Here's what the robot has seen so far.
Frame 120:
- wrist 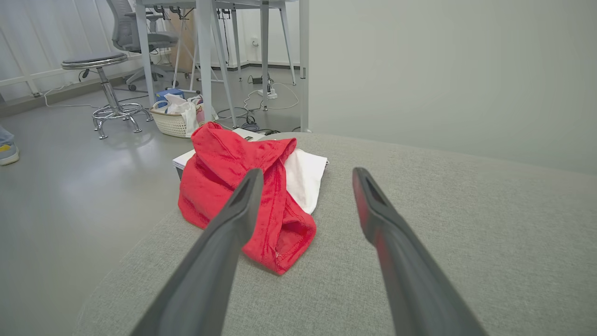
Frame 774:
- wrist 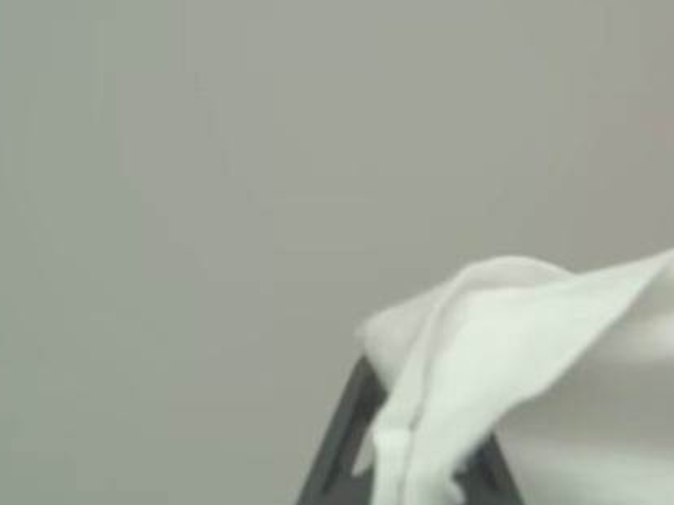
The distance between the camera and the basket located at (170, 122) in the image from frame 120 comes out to 1286 millimeters.
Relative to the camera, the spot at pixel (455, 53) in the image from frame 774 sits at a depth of 321 millimeters.
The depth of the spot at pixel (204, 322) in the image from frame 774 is 362 millimeters.
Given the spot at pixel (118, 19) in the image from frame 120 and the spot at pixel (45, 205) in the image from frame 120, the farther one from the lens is the spot at pixel (118, 19) in the image from frame 120.
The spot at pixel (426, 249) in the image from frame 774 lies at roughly 342 millimeters from the camera.
